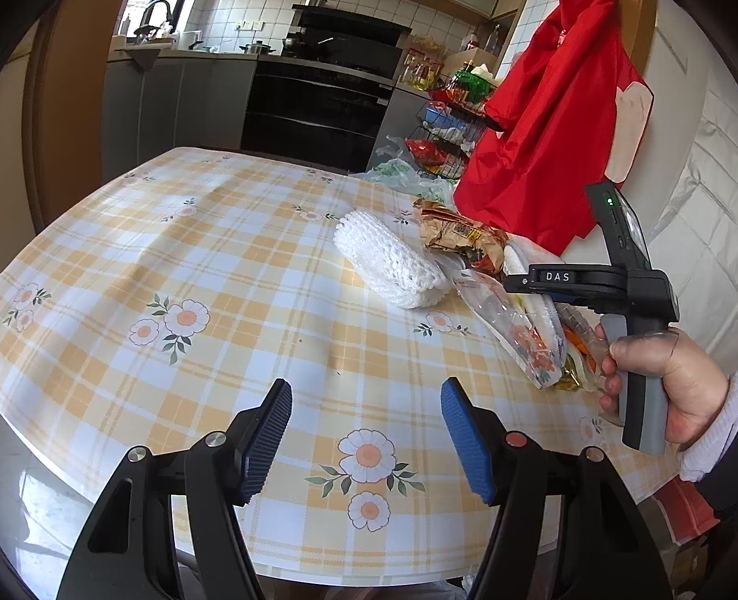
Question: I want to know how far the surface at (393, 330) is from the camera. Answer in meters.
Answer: 0.265 meters

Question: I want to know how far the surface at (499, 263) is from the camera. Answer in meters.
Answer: 0.348 meters

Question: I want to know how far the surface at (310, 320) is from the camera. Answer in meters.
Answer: 0.241 meters

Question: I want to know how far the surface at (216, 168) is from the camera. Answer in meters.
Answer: 0.423 meters

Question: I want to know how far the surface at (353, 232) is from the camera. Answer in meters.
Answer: 0.289 meters

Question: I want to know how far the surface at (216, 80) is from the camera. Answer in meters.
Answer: 1.305 meters

